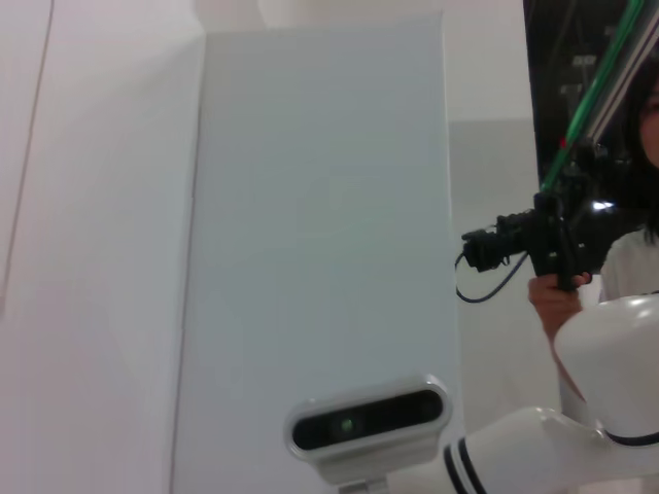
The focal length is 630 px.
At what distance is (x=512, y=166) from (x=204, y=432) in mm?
1587

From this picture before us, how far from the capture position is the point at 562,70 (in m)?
5.770

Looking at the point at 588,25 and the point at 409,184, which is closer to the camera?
the point at 409,184

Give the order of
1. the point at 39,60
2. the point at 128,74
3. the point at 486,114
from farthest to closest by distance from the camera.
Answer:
1. the point at 486,114
2. the point at 128,74
3. the point at 39,60

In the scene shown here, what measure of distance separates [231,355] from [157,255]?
0.173 m

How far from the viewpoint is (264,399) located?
85.2cm

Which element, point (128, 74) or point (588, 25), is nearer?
point (128, 74)

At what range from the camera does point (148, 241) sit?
2.650 feet

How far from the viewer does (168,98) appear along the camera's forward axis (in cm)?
89.4

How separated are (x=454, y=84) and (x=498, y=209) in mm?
498

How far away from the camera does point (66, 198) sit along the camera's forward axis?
24.57 inches

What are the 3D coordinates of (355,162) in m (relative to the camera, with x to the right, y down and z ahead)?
(0.051, -0.134, 0.952)

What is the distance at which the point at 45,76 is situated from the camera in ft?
1.966

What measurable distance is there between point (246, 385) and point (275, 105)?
1.449ft

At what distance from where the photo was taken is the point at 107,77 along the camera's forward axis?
721 mm

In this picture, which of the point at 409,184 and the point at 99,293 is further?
the point at 409,184

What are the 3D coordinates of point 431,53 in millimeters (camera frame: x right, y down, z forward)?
(174, -314, 1000)

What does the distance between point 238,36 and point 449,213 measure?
0.469 meters

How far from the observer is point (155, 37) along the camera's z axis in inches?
34.14

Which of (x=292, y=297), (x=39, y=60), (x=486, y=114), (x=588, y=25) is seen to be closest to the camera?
(x=39, y=60)

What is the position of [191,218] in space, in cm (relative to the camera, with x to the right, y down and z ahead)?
(-20.0, -4.8, 95.5)

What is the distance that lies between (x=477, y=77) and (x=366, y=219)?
151.9 cm

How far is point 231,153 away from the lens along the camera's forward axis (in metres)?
0.983
